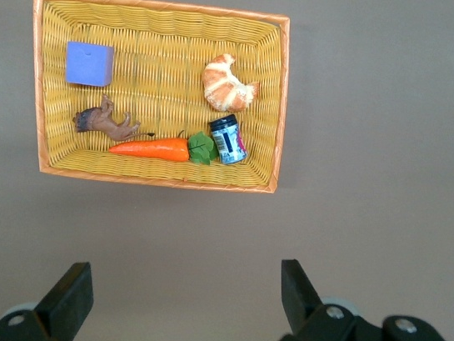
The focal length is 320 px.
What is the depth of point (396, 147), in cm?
59.5
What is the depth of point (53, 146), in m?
0.531
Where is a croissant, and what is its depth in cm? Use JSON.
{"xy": [225, 92], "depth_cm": 52.9}
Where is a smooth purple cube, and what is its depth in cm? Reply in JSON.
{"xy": [89, 61], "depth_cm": 49.5}
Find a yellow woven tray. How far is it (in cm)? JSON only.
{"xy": [163, 42], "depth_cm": 55.3}
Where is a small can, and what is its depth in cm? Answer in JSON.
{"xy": [225, 127], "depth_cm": 53.9}
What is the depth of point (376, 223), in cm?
61.7
